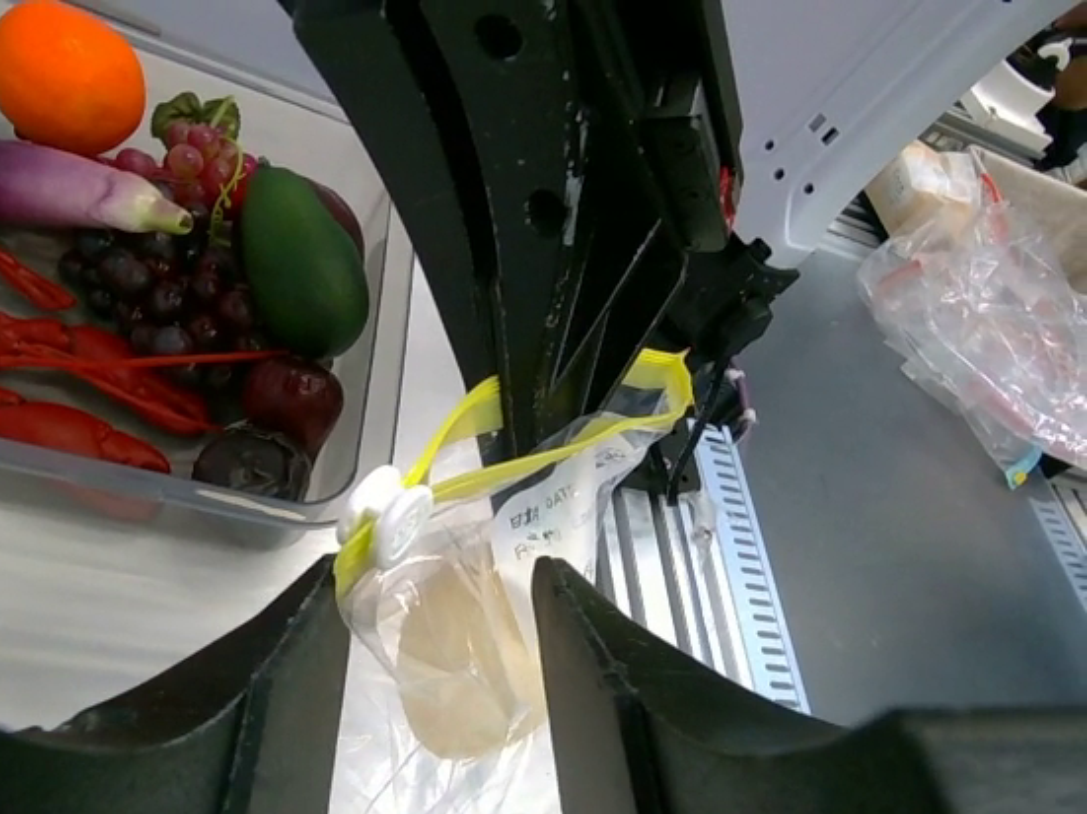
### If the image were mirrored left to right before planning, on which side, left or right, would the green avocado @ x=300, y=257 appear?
right

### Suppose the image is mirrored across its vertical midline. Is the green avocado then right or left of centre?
right

